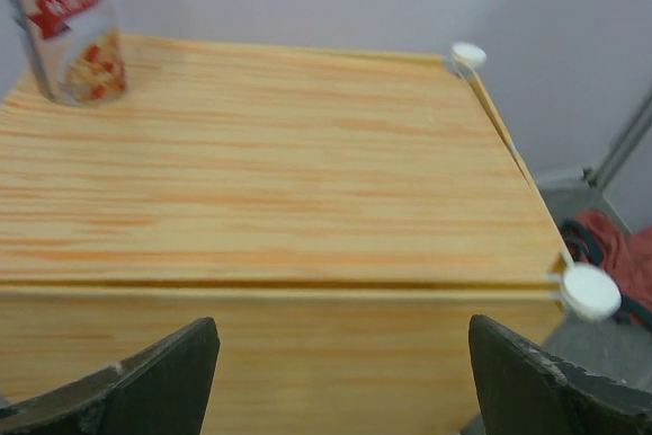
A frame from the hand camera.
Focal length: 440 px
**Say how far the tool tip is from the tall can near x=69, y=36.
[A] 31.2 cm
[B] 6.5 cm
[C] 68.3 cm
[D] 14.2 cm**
[A]

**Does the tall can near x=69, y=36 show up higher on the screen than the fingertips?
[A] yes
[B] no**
[A]

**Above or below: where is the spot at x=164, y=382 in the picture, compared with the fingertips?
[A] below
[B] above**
[A]

